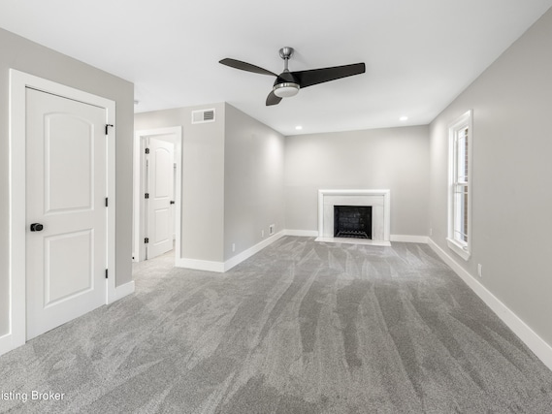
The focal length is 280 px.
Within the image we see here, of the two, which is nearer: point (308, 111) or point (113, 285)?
point (113, 285)

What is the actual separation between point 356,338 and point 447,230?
3.17 m

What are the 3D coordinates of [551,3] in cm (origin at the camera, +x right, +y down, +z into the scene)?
(194, -144, 202)

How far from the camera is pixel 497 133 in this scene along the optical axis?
113 inches

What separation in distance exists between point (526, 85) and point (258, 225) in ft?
13.7

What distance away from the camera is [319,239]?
654 cm

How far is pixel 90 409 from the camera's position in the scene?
5.06 feet

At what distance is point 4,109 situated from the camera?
2.08 metres

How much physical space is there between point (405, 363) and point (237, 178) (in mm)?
3360

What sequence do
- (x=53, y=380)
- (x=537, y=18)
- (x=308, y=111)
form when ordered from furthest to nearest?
(x=308, y=111)
(x=537, y=18)
(x=53, y=380)

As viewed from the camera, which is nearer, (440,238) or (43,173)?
(43,173)

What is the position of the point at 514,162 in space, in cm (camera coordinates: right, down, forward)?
(212, -40, 254)

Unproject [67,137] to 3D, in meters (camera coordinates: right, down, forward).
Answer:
(-1.96, -0.66, 2.52)

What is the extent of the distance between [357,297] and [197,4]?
316 centimetres

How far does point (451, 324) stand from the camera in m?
2.60

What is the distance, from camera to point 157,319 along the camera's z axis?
263 centimetres

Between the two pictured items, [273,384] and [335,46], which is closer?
[273,384]

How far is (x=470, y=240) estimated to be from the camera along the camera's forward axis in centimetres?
352

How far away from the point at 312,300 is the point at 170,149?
3941mm

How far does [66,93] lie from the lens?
8.20 feet

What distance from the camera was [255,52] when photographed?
2609mm

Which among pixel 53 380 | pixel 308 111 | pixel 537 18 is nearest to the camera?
pixel 53 380

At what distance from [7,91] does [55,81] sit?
427mm
